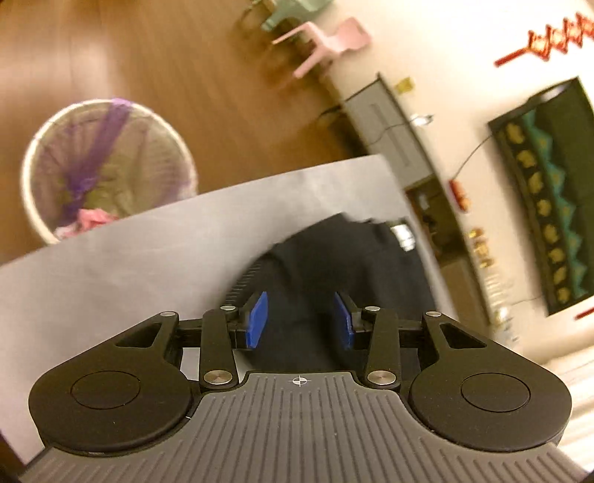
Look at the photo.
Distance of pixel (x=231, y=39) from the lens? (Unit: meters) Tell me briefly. Roughly 1.22 meters from the viewpoint.
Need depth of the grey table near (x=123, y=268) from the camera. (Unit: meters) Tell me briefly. The grey table near (x=123, y=268) sits about 0.14 meters away.
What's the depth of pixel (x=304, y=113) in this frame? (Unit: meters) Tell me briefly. 1.45 meters, roughly.
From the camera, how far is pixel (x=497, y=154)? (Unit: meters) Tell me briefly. Somewhere near 1.41 meters.
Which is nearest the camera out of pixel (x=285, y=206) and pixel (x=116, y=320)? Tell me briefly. Pixel (x=116, y=320) is the nearer one.
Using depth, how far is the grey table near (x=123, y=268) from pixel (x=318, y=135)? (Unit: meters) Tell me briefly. 1.46 meters or so.
